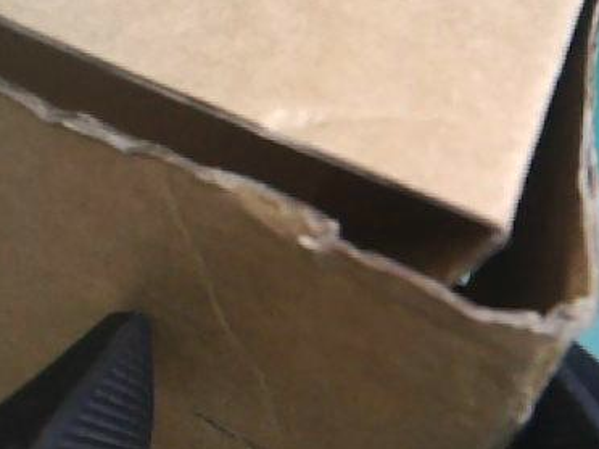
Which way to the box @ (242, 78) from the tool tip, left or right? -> left
